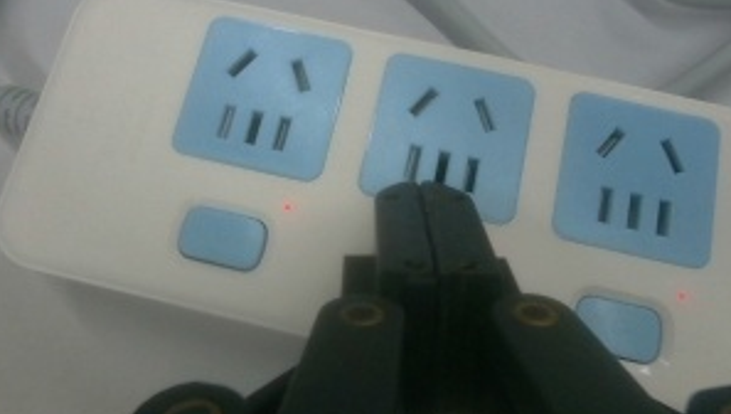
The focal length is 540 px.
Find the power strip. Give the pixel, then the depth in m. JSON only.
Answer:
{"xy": [114, 230], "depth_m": 0.114}

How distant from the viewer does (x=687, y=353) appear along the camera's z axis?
10.9 cm

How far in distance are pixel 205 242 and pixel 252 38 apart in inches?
1.89

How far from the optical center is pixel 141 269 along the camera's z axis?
0.112 meters

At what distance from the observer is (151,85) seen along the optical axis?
4.74 inches

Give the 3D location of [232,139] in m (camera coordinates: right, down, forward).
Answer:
(-0.029, -0.015, 0.117)

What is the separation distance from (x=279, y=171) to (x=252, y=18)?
0.038 m

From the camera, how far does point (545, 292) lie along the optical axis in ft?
0.364

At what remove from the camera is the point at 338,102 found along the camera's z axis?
119 millimetres

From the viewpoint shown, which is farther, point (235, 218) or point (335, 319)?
point (235, 218)

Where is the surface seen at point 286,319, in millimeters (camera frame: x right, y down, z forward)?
(-16, 23, 110)

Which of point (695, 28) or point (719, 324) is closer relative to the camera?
point (719, 324)

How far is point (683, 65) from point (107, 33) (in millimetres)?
155

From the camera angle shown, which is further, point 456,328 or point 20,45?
point 20,45

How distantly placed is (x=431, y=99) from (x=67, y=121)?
0.082 metres

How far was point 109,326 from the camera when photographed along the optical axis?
0.138 m

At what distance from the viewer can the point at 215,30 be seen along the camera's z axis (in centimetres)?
12.3

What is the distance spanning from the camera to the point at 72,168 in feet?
0.383
